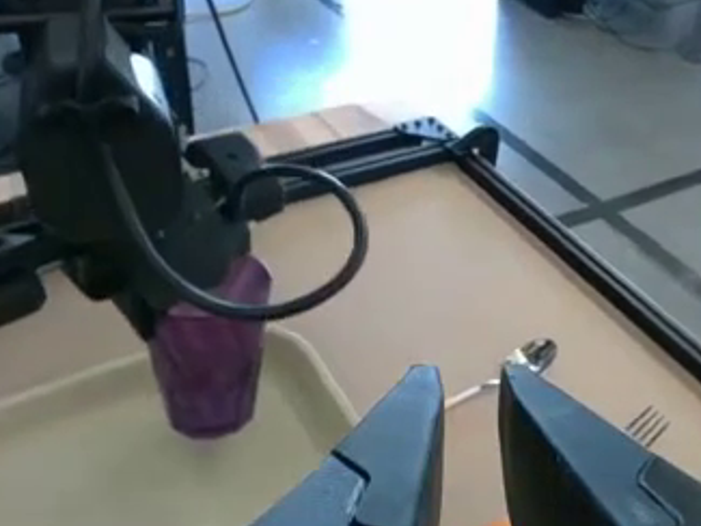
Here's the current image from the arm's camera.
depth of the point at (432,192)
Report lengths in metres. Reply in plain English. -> Its depth is about 0.82 m.
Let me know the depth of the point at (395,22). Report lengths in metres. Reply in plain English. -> That's 3.78 m.
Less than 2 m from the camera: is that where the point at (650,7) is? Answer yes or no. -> no
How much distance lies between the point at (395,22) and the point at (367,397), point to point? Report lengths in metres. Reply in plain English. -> Estimated: 3.50 m.
